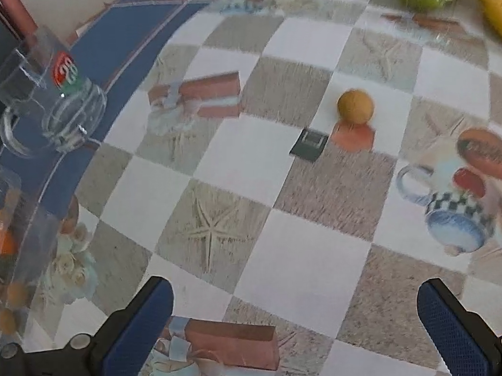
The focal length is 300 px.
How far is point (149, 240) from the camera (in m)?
0.187
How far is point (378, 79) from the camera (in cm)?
21.4
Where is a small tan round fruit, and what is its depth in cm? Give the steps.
Pixel: (355, 104)
Edge pixels: (337, 106), (374, 106)
Span in the image = 374 - 337 = 37 px
True span ~ 2.5 cm
Depth = focal length * true span / span in the image = 300 * 2.5 / 37 = 20.3 cm
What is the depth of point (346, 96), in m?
0.188
